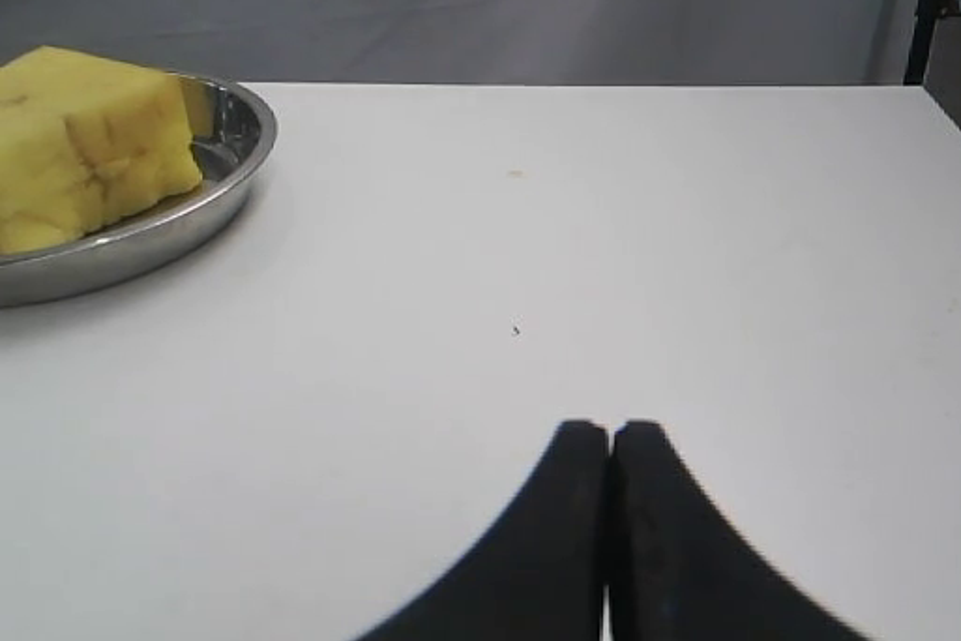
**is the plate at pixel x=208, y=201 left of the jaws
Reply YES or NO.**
YES

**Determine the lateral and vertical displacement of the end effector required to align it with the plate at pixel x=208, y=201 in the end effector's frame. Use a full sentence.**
The gripper should go 18.5 cm to the left and 4.8 cm down.

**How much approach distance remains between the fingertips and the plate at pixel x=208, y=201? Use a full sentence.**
The approach-axis offset between the TCP and the plate at pixel x=208, y=201 is 33.5 cm.

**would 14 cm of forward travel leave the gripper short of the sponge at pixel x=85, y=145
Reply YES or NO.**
YES

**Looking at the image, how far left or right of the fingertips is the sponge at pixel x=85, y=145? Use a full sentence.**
To line the gripper up with the sponge at pixel x=85, y=145, it needs to move 24.5 cm to the left.

